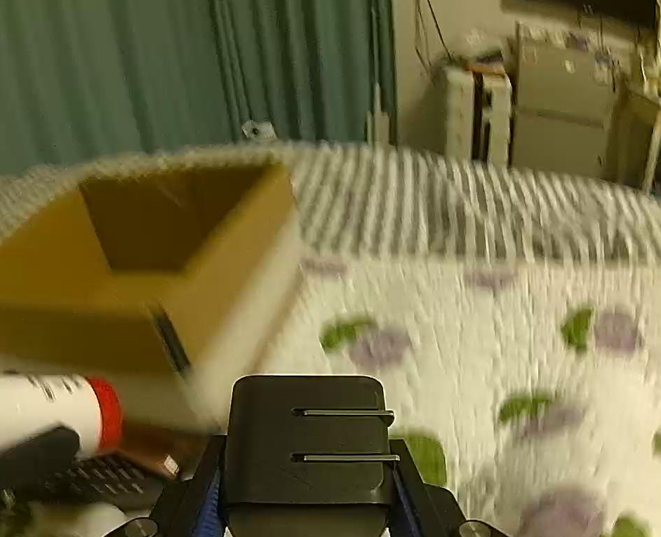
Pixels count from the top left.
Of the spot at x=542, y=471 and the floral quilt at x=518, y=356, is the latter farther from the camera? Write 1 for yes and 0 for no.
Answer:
1
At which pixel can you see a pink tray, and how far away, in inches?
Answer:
pink tray not visible
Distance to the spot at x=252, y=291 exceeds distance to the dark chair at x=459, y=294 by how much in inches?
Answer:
no dark chair in view
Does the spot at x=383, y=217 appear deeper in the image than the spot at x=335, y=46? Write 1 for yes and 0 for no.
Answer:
0
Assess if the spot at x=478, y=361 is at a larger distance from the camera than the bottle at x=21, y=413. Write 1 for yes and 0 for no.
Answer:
1
